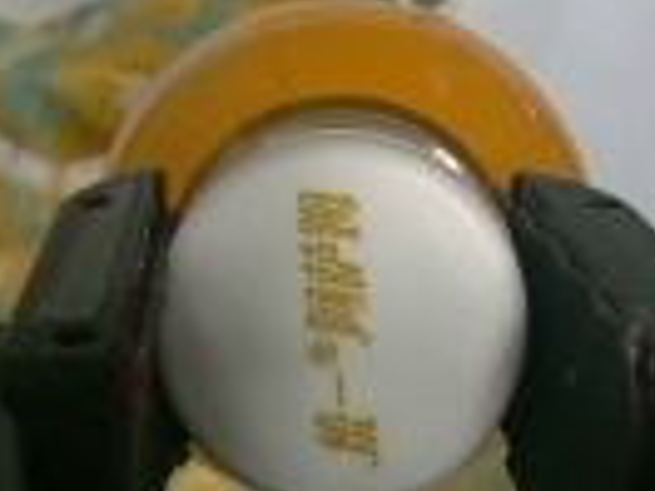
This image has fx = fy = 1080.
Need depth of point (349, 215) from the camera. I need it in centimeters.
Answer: 9.1 centimeters.
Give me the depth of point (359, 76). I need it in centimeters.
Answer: 11.3 centimeters.
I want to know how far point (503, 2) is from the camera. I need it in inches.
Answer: 12.7 inches.
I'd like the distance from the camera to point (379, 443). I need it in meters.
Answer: 0.094 meters.
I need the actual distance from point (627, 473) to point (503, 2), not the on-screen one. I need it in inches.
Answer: 10.3 inches.
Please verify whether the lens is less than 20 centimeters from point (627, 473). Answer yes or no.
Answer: Yes.
